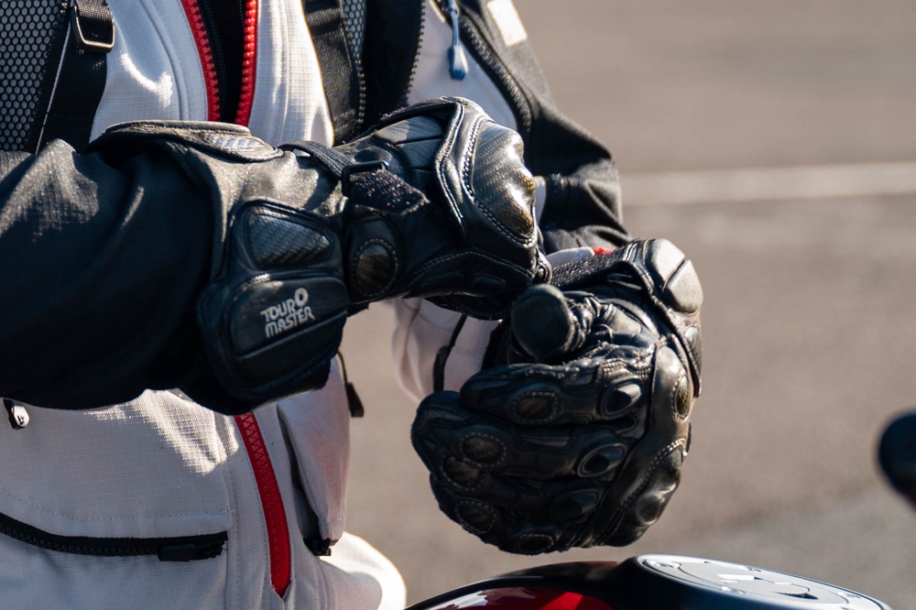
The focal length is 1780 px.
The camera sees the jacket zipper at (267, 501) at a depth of 124.7 centimetres.
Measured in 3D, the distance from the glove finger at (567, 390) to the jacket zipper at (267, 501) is 28.0 centimetres.
